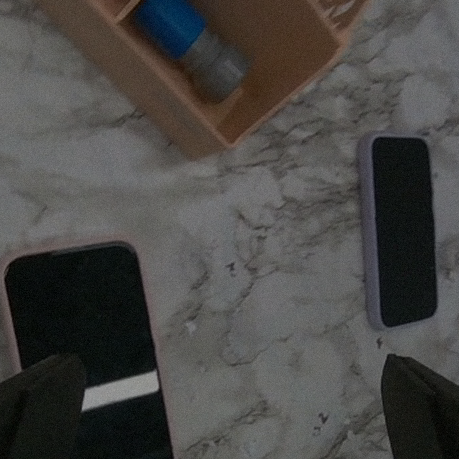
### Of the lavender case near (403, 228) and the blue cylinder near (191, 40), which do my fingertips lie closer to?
Comparing the lavender case near (403, 228) with the blue cylinder near (191, 40), the fingertips are nearer to the blue cylinder.

